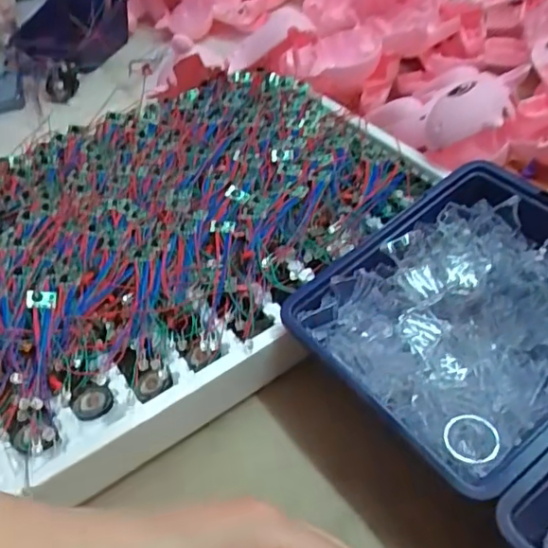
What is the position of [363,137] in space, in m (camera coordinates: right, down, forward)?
(0.072, -0.109, 0.457)

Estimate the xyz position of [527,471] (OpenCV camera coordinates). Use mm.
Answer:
(105, 82, 238)

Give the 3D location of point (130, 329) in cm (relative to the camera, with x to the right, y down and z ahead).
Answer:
(-8.6, 3.3, 34.1)

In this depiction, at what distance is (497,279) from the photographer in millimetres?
322

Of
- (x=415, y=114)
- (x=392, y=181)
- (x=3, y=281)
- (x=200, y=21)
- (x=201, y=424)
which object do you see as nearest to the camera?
(x=201, y=424)

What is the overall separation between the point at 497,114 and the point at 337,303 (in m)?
0.18

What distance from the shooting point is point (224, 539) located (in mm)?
185

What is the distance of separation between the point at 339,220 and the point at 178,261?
0.11 meters

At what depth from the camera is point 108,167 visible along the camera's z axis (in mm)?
432

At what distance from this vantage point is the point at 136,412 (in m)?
0.30

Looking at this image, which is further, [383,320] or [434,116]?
[434,116]

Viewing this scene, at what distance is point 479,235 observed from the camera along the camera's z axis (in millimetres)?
341

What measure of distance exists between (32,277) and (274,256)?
0.15 metres

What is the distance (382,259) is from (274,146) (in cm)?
14.8

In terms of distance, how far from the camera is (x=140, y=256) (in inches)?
14.42

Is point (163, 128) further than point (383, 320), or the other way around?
point (163, 128)

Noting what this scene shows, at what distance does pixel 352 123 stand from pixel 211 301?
207mm

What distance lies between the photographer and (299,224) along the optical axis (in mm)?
380

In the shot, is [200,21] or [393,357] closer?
[393,357]

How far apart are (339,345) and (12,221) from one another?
0.806ft

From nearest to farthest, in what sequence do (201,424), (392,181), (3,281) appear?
(201,424) → (3,281) → (392,181)

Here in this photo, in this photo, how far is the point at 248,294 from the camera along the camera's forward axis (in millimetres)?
350

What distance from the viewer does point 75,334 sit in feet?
1.11
